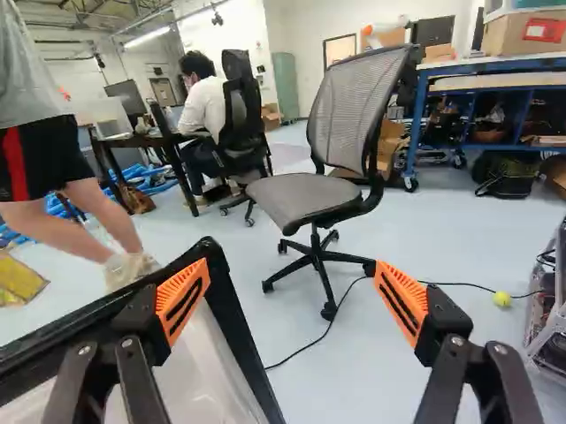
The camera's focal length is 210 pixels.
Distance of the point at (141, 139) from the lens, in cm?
Roughly 181.1 cm.
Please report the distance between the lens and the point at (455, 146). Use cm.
Roughly 176.3 cm.
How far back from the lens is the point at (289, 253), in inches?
Roughly 56.8 in.
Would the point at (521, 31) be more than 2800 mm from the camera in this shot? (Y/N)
N.
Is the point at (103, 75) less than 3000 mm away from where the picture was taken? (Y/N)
N.
